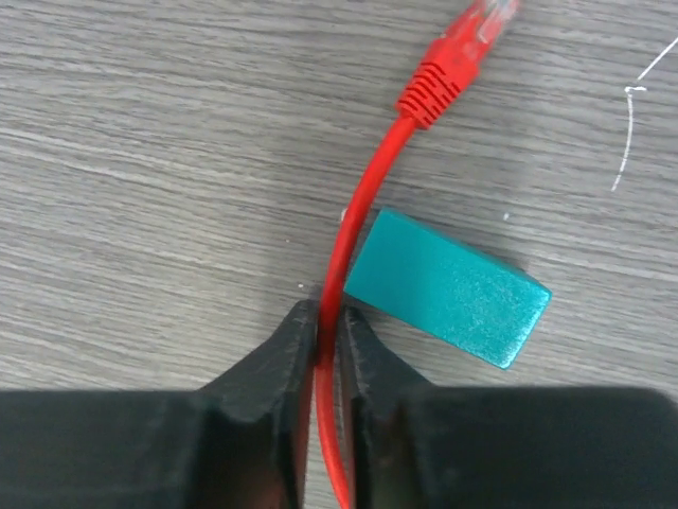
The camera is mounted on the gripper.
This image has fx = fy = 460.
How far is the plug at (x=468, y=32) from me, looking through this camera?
About 4.9 inches.

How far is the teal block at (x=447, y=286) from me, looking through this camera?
About 4.8 inches.

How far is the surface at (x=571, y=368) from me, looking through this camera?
About 5.7 inches.

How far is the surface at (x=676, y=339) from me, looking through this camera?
About 5.5 inches.

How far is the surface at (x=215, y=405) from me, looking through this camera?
About 1.6 inches.

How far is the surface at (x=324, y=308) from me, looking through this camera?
About 5.3 inches.

